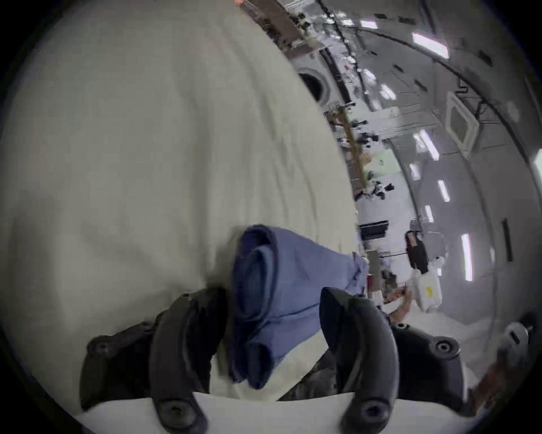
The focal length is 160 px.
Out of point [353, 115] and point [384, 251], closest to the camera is point [384, 251].
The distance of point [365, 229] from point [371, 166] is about 2.1 metres.
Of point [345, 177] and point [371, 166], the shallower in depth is point [345, 177].
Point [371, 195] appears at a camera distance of 3.7 metres.
